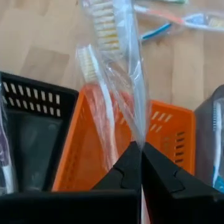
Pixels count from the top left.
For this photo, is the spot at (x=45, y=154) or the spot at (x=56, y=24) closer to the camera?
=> The spot at (x=45, y=154).
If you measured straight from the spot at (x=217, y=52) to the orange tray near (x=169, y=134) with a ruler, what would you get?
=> 6.9 inches.
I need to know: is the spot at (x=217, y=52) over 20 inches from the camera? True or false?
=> False.
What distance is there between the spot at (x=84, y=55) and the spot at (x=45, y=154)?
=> 4.2 inches.
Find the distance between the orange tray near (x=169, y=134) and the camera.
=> 8.6 inches.
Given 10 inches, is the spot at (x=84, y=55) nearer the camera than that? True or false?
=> True.
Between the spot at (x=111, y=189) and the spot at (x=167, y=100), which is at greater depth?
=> The spot at (x=167, y=100).
